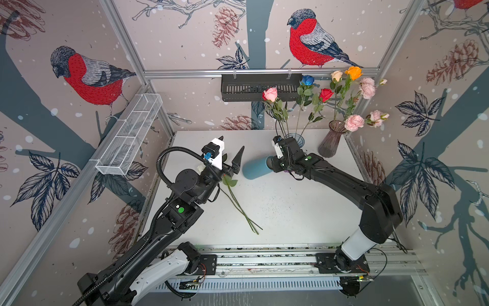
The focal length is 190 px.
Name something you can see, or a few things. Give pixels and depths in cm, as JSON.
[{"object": "pink artificial rose", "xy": [275, 108], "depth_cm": 84.5}, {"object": "pink grey glass vase", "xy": [328, 147], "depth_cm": 107.1}, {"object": "blue artificial rose", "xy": [304, 99], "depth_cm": 87.1}, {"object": "aluminium base rail", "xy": [277, 262], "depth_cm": 76.0}]
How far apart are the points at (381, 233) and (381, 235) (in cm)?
0.8
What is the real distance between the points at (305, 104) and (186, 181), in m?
0.654
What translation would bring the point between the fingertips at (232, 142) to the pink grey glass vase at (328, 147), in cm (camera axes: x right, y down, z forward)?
50.8, 1.6, 46.9
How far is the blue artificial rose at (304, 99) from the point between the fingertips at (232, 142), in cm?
46.0
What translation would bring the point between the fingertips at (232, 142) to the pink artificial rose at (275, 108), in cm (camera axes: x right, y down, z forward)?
17.0, -16.1, 24.3
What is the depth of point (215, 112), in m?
1.185
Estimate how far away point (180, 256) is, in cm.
62.2
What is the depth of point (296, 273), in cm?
72.9
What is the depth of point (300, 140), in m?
0.921
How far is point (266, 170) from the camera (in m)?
0.824
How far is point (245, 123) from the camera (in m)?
1.257
